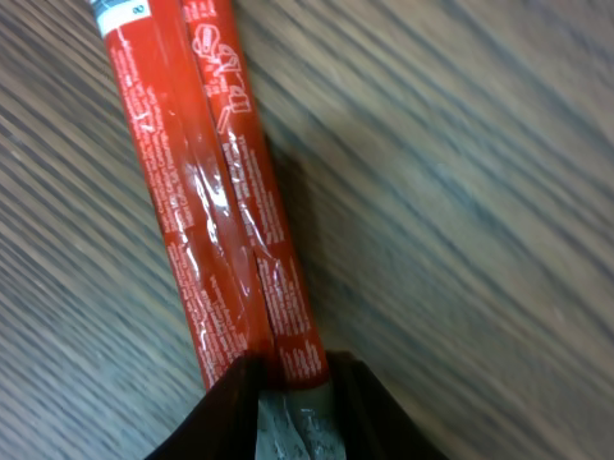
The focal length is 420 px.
From this vantage point, how far off is the spot at pixel <266, 69>?

Approximately 0.096 metres.

How far off is the spot at pixel <201, 277> from whoever took this picture?

Approximately 0.091 metres.

how far is the spot at pixel <514, 368> from the spot at pixel <58, 132> in real life

Approximately 0.123 metres.

distance from camera to the spot at pixel <170, 169>?

Approximately 0.089 metres.

depth of the spot at pixel <514, 368>

Approximately 0.099 metres.

The spot at pixel <577, 364> is how far from the spot at pixel <338, 272>?

Approximately 0.061 metres.

